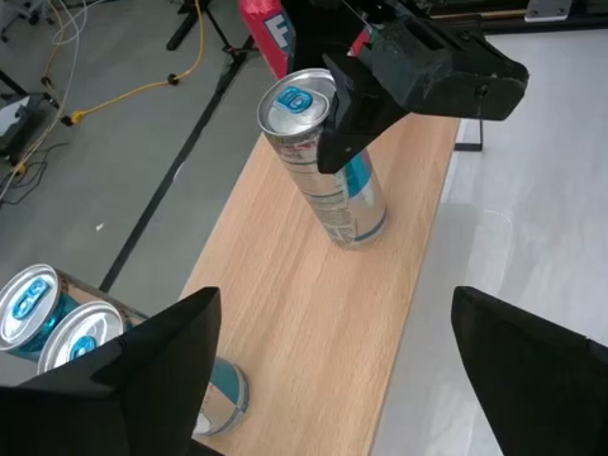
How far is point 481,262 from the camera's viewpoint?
0.435 meters

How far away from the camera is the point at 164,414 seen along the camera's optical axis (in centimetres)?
7.2

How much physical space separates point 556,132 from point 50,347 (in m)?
0.532

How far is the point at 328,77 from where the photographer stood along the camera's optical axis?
0.755ft

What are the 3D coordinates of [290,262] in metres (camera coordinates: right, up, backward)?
(-0.011, -0.029, -0.340)

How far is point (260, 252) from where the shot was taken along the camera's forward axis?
0.356 meters

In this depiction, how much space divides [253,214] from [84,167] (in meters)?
2.374

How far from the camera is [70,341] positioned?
7.97 inches

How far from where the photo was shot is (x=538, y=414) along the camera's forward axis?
7.3 centimetres

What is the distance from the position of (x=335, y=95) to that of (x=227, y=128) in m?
1.962

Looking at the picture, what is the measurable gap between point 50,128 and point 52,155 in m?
0.332

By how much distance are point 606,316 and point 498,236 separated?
0.391ft

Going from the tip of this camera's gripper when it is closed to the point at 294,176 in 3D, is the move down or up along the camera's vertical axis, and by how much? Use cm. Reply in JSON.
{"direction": "up", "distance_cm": 5.2}

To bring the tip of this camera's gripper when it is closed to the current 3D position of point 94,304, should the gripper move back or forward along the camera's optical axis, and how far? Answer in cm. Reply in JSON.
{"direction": "forward", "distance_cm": 9.9}

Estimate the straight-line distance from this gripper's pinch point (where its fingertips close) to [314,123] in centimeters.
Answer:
13.2

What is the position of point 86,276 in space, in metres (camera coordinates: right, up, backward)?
(-1.020, -0.229, -1.893)

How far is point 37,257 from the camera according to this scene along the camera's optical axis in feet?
6.908

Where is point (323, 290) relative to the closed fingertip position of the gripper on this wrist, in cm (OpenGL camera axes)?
(0.7, -2.8, -20.7)

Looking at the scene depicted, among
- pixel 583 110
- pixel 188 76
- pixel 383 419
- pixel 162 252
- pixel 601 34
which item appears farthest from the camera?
pixel 188 76

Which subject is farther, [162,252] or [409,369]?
[162,252]

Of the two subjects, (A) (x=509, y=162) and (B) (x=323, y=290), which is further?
(A) (x=509, y=162)

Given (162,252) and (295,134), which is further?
(162,252)

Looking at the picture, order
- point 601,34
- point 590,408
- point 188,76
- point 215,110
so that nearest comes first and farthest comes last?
point 590,408 < point 601,34 < point 215,110 < point 188,76

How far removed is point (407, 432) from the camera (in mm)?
380

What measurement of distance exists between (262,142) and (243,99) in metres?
1.858

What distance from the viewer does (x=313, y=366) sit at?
0.289 meters

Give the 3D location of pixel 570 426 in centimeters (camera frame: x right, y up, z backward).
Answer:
(4.3, -3.2, -6.6)
